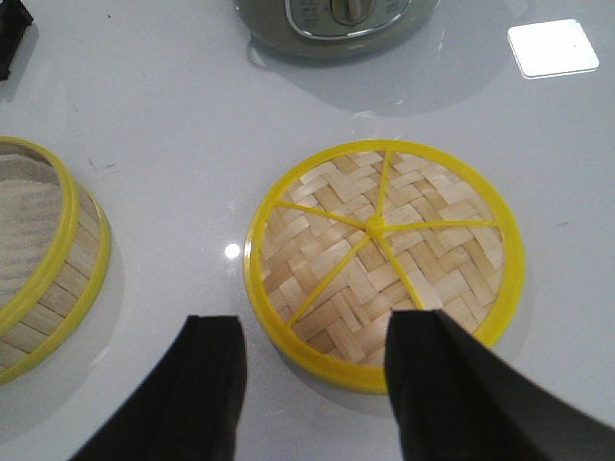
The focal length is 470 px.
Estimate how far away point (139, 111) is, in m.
0.54
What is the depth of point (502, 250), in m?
0.36
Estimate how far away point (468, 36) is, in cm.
52.8
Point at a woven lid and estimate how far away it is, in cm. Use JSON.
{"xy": [384, 260], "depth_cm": 35.7}
